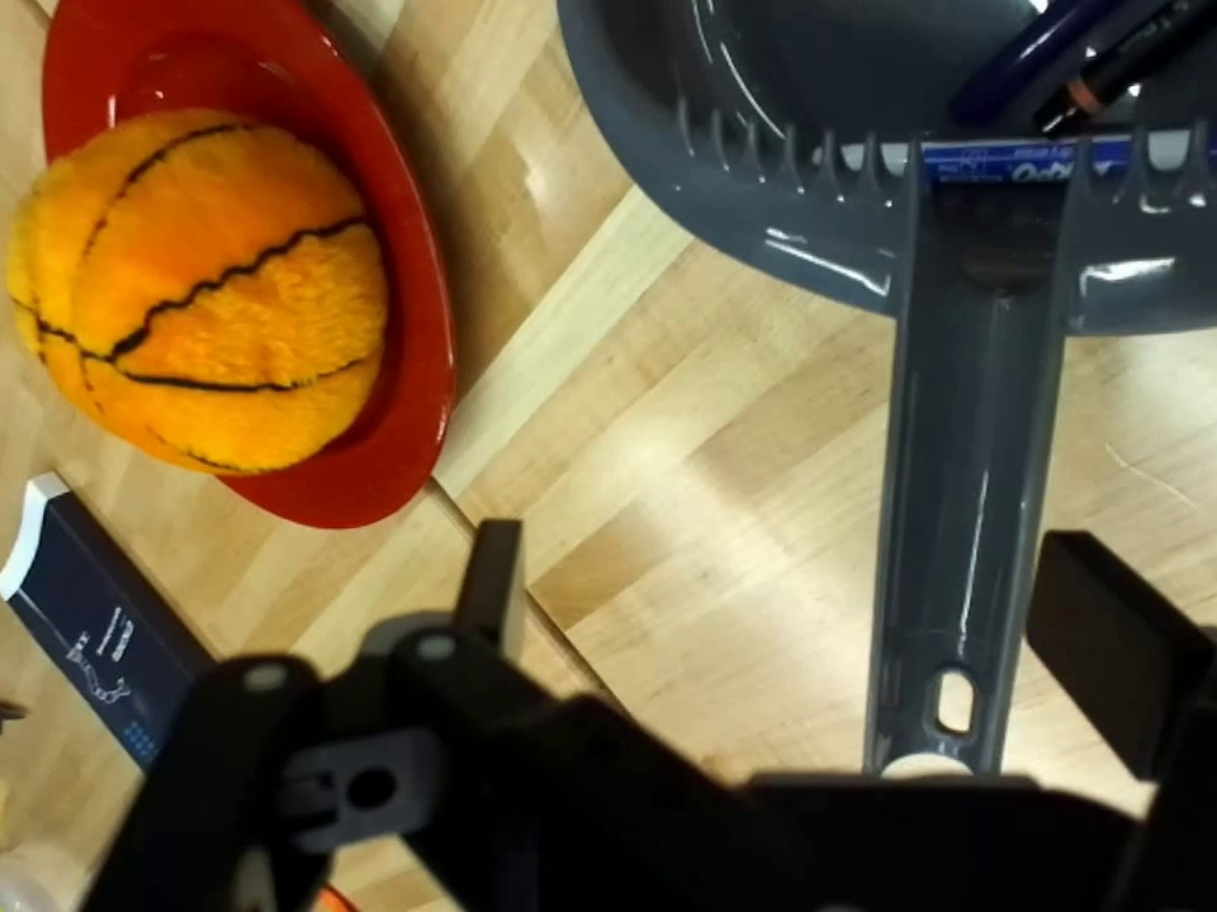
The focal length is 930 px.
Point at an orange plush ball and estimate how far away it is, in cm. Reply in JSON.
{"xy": [218, 317], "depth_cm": 31.1}
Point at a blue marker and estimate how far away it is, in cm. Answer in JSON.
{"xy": [990, 164], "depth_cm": 17.5}
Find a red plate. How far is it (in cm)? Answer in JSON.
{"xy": [418, 366], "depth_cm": 37.1}
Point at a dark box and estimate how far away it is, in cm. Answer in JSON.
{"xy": [103, 620], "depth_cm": 67.1}
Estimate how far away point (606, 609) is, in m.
0.40
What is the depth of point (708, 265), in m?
0.30
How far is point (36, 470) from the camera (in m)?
0.68
